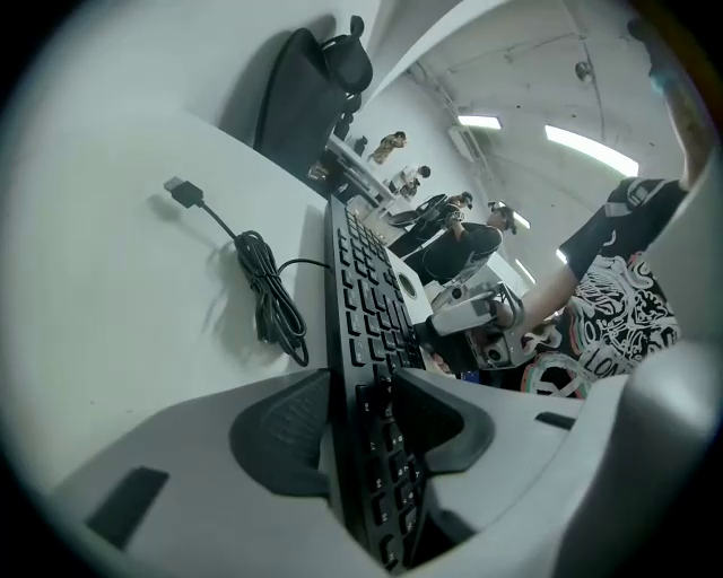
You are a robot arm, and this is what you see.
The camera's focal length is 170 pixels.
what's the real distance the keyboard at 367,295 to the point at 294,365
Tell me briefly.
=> About 8.0 cm.
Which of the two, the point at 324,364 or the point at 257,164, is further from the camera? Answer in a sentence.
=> I'd go with the point at 257,164.
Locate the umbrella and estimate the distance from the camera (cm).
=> I can't find the umbrella in this picture.
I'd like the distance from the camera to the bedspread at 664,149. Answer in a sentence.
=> I can't spot any bedspread.
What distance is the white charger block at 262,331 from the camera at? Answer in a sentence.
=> I can't spot any white charger block.
